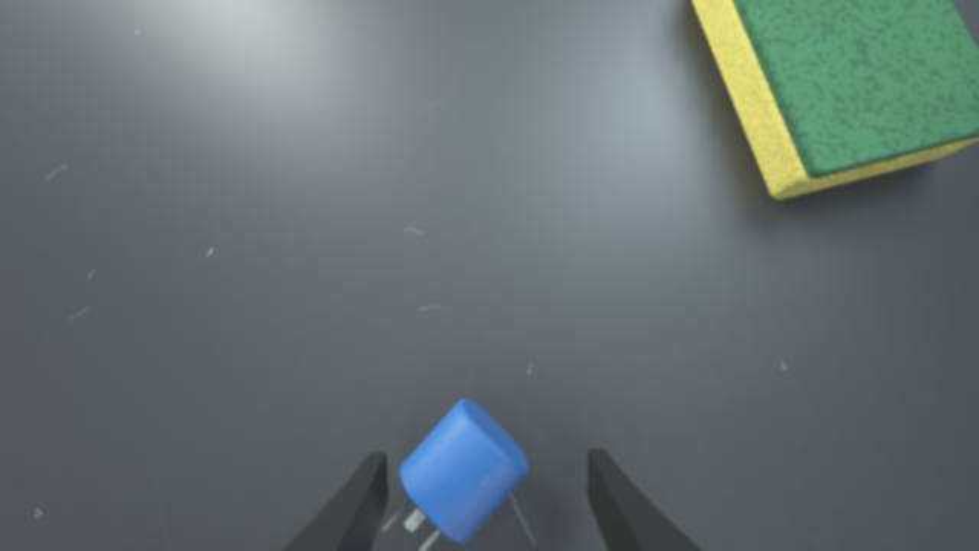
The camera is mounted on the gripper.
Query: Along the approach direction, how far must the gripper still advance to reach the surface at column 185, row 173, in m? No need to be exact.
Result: 0.06 m
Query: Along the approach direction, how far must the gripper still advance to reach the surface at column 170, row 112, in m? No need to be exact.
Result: 0.07 m
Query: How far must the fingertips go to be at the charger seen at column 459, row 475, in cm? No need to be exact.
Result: 2 cm
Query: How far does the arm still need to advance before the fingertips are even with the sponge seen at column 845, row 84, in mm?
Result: 15 mm
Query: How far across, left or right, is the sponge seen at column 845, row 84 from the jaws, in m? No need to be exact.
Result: Right: 0.12 m
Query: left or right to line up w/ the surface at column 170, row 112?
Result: Left
